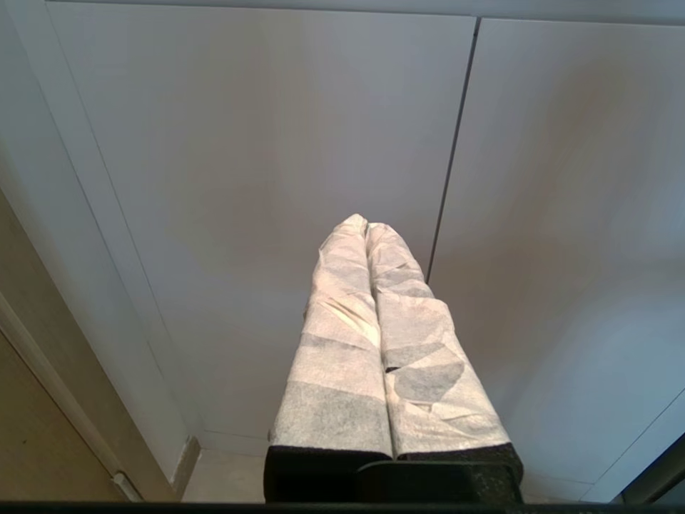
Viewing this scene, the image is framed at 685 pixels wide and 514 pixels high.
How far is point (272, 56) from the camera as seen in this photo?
1.662 ft

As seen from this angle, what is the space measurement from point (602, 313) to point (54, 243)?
77.6cm

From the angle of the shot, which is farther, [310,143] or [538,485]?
[538,485]

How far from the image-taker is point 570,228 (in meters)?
0.614

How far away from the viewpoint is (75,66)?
0.521 m

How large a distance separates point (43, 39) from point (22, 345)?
35.2cm

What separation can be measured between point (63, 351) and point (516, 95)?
0.641 m

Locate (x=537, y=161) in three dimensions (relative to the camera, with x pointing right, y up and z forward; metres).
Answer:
(0.228, 0.112, 0.559)

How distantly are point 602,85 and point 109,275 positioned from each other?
71.3 cm

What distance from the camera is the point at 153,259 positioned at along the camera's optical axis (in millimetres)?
723

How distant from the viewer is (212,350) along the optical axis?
2.853 feet

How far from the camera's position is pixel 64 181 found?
0.594m

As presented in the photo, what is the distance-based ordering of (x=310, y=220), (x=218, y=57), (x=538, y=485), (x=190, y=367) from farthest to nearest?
(x=538, y=485) → (x=190, y=367) → (x=310, y=220) → (x=218, y=57)

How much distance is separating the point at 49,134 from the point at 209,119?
0.201m

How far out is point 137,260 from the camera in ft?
2.378

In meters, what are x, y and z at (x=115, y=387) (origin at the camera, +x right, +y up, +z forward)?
(-0.381, -0.218, 0.756)

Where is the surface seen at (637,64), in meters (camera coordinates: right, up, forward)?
(0.295, 0.193, 0.479)

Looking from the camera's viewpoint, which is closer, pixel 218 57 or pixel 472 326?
pixel 218 57

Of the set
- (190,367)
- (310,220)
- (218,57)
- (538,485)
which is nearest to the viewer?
(218,57)

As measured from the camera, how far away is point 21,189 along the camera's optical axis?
0.514 meters

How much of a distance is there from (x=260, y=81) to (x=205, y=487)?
38.08 inches

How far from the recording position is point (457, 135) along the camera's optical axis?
0.547 m

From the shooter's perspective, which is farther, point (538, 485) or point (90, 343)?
point (538, 485)
